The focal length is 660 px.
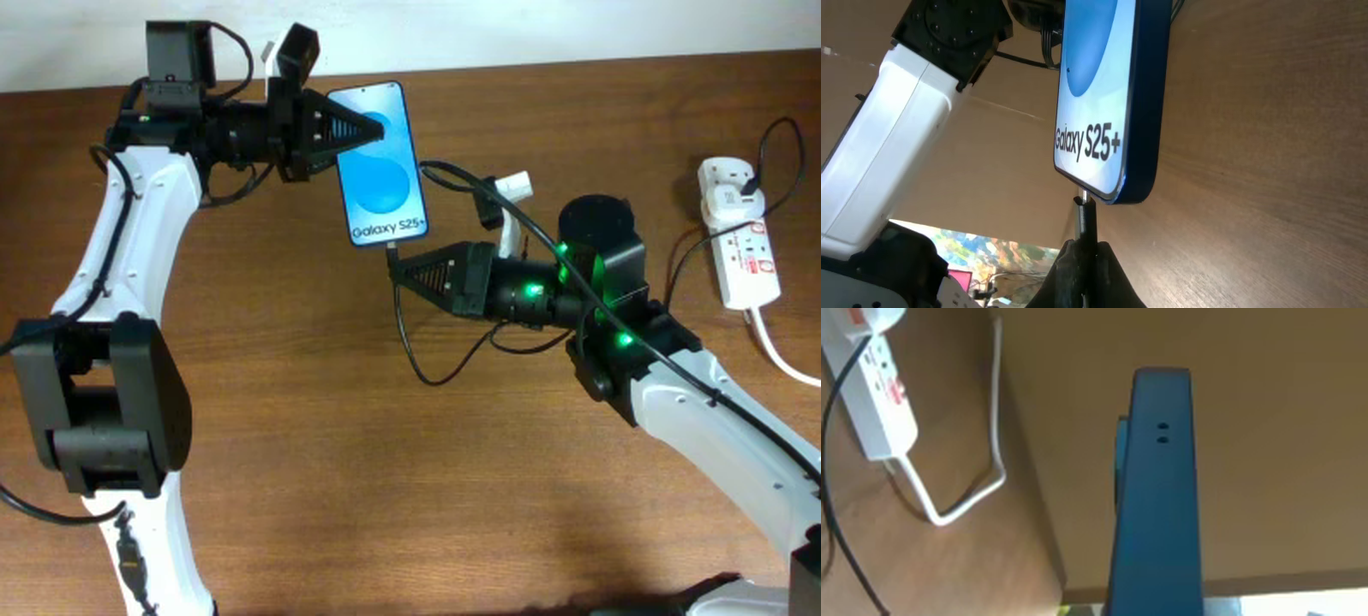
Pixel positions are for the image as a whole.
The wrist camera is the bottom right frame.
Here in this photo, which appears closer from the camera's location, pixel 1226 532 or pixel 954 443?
pixel 954 443

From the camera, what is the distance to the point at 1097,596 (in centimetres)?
106.3

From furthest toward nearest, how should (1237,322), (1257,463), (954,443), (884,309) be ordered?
(1257,463), (1237,322), (954,443), (884,309)

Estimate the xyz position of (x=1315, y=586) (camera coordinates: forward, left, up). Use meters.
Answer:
(0.963, -0.339, -0.191)

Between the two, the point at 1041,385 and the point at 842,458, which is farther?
the point at 1041,385

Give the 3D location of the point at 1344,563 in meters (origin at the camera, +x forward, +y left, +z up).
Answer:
(0.946, -0.379, -0.152)

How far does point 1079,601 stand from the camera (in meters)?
1.08

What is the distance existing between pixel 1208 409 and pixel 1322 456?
0.17 metres

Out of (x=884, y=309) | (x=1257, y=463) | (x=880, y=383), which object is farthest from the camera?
(x=1257, y=463)

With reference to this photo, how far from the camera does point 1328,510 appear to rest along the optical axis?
36.06 inches

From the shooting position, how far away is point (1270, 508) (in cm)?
93.7

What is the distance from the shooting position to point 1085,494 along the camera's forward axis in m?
1.00

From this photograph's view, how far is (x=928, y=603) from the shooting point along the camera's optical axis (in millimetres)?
615

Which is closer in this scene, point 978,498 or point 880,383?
point 880,383

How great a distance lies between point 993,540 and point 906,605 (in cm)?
22.1

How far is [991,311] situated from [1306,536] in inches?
21.66

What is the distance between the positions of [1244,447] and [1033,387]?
30.9 cm

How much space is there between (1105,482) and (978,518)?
0.27m

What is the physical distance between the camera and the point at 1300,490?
91.4 centimetres

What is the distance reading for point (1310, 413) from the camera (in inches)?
34.12

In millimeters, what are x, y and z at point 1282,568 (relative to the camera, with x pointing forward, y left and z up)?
(973, -290, -164)

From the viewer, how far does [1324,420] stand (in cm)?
86.6

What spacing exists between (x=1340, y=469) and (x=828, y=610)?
681mm
